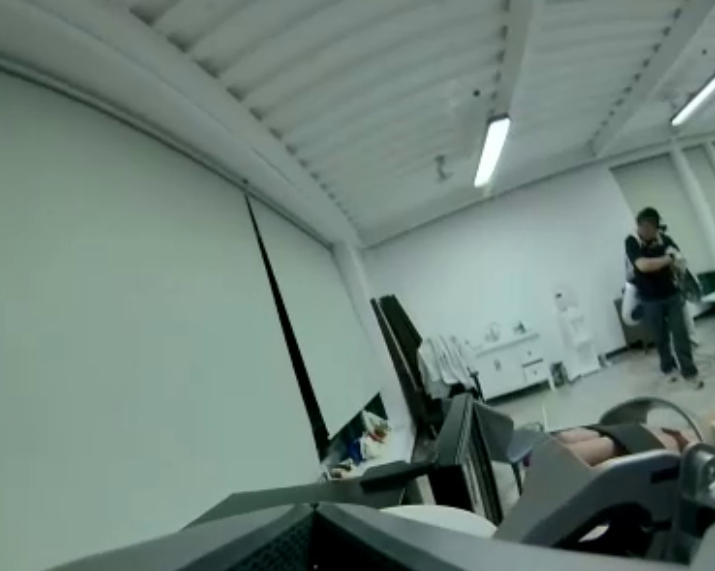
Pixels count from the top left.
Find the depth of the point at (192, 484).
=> Roughly 66.3 cm
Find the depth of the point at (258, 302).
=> Roughly 157.3 cm
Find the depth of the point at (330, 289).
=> Roughly 291.1 cm
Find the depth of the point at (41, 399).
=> Roughly 38.8 cm
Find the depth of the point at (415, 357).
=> Roughly 337.2 cm
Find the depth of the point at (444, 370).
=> Roughly 296.6 cm
